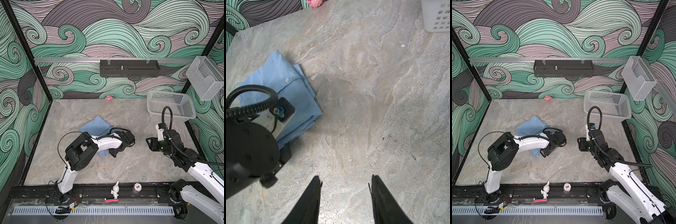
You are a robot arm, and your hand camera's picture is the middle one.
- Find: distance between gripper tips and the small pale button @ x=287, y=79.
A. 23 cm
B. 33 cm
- B
